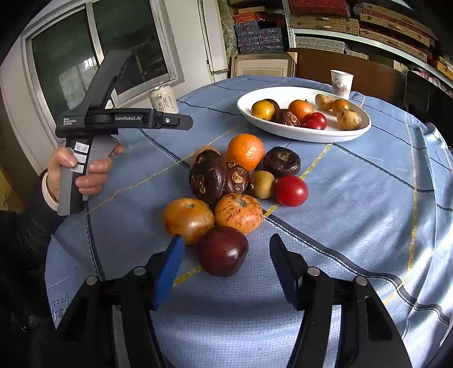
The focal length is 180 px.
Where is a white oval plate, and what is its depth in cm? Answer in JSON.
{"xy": [283, 132], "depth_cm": 21.8}
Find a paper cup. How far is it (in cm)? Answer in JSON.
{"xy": [342, 82], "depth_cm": 33.6}
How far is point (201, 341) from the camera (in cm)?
8.9
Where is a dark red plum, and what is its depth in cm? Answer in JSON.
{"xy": [223, 250], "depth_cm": 11.5}
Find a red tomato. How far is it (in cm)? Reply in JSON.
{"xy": [292, 191], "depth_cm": 15.3}
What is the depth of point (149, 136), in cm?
35.7
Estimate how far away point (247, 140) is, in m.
0.188
